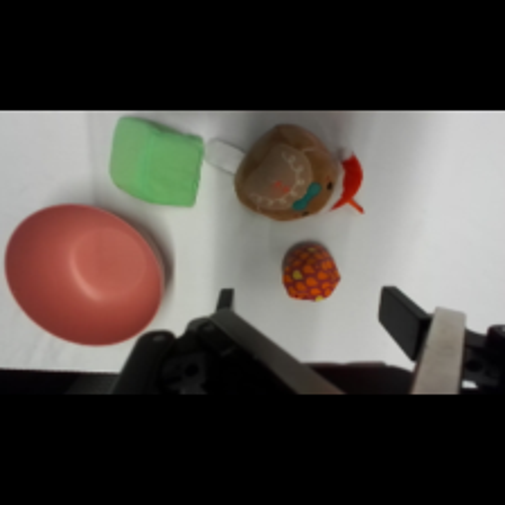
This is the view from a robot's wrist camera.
red ball position in the image = 312,271
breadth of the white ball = Can't see any white ball
